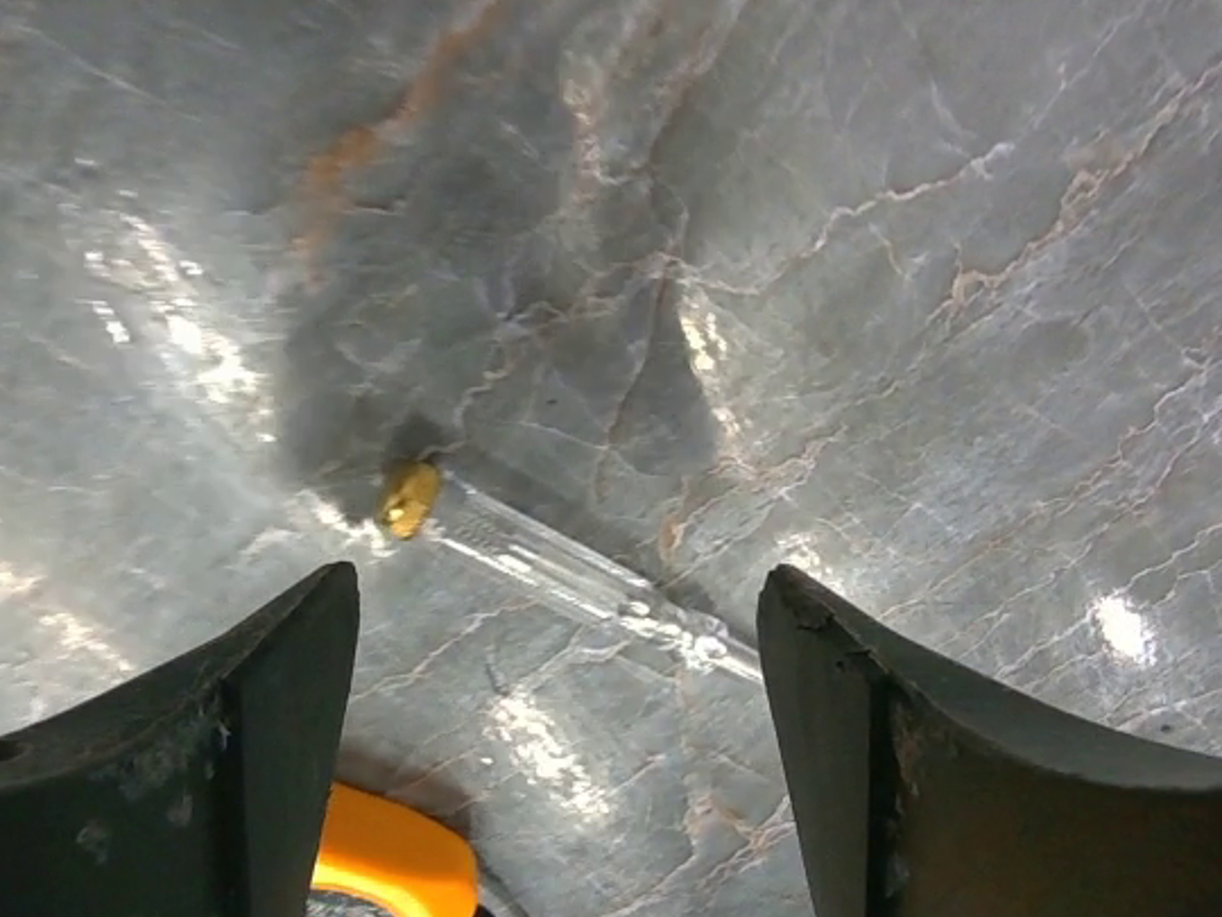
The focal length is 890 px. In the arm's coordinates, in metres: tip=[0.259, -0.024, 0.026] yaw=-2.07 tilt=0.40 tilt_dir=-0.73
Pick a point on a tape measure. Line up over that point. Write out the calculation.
Tape measure: pixel (394, 879)
Going straight down, the gripper lands at: (545, 523)
Error right in the image ≈ -0.034 m
Error up in the image ≈ -0.073 m
Image right, in the arm's axes = (cos(yaw), sin(yaw)) = (cos(-2.07), sin(-2.07)) = (-0.479, -0.878)
Image up, in the arm's axes = (-sin(yaw), cos(yaw)) = (0.878, -0.479)
Move = error right · image right + error up · image up = -0.034 · (-0.479, -0.878) + (-0.073) · (0.878, -0.479) = (-0.048, 0.065) m
New position = tip + move = (0.259, -0.024) + (-0.048, 0.065) = (0.211, 0.041) m
Length of the move = √((-0.048)² + 0.065²) = 0.081 m
Already lined up (within 0.02 m)? 0.081 ≥ 0.02, so no
